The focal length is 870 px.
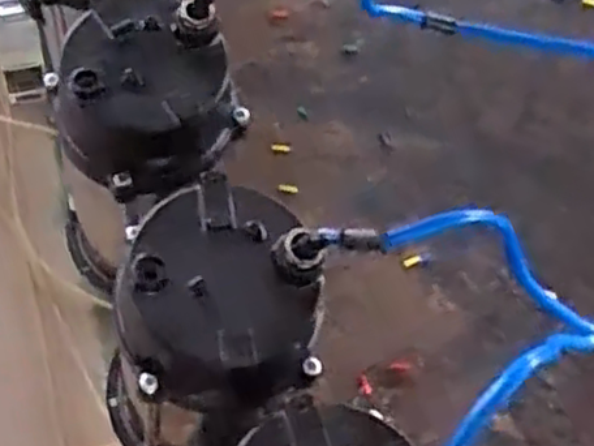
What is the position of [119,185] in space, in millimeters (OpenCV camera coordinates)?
(-118, -24, 562)

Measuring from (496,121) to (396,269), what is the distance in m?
0.197

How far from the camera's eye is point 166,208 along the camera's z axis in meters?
0.500

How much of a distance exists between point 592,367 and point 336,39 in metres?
0.382

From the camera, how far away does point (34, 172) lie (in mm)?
1665

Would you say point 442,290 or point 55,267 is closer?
point 442,290

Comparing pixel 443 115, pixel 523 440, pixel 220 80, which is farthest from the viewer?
pixel 443 115

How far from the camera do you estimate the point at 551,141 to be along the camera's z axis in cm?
87.9

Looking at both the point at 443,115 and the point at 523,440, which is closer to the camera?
the point at 523,440

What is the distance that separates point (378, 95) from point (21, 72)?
0.978 meters

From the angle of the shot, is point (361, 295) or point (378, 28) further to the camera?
point (378, 28)

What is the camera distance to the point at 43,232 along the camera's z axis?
5.449 feet

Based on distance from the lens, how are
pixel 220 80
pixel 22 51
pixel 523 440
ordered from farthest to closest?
pixel 22 51 > pixel 523 440 > pixel 220 80

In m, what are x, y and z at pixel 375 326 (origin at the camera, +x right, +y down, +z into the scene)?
(0.065, 0.089, 0.780)

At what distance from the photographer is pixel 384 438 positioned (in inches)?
17.85

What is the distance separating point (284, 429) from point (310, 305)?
0.081 metres

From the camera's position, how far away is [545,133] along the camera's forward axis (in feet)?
2.876

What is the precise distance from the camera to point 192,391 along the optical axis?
49.5cm

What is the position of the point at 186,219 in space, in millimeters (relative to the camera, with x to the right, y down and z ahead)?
(-65, -2, 499)

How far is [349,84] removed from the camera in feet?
2.852

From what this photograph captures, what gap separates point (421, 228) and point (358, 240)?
0.102 ft

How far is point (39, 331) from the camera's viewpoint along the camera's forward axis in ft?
5.570

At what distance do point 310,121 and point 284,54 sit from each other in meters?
0.086
